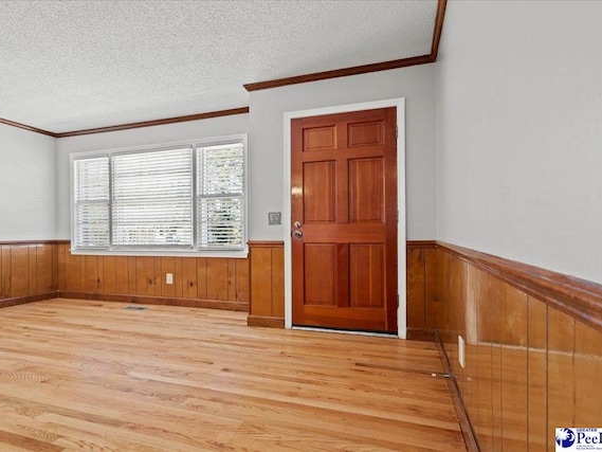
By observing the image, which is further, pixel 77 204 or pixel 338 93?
pixel 77 204

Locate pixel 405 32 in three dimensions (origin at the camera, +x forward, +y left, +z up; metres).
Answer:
(2.55, -0.75, 1.40)

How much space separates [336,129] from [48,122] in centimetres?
374

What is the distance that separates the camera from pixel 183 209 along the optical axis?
426cm

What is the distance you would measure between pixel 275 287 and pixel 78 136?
3.68 m

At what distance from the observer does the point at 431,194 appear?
2.90 m

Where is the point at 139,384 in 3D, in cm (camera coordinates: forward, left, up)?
(199, 94, -92)

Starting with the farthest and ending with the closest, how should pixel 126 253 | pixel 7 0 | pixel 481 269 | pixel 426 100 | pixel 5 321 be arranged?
pixel 126 253 → pixel 5 321 → pixel 426 100 → pixel 7 0 → pixel 481 269

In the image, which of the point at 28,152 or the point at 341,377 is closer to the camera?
the point at 341,377

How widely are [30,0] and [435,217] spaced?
3.13m

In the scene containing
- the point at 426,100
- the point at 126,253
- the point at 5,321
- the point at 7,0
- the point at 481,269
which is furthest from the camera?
the point at 126,253

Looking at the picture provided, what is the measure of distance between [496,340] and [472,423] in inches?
22.9

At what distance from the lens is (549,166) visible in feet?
2.36

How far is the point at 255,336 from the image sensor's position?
2987mm

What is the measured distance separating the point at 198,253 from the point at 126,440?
2.84 meters

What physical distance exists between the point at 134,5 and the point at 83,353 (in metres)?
2.40

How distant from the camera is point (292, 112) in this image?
10.5 feet

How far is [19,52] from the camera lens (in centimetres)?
263

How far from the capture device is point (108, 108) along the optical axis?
390 centimetres

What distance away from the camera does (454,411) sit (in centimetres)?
172

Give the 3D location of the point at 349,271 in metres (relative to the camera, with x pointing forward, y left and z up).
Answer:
(3.06, -0.42, -0.40)

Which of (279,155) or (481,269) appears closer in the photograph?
(481,269)

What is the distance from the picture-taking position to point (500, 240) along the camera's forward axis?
105 centimetres
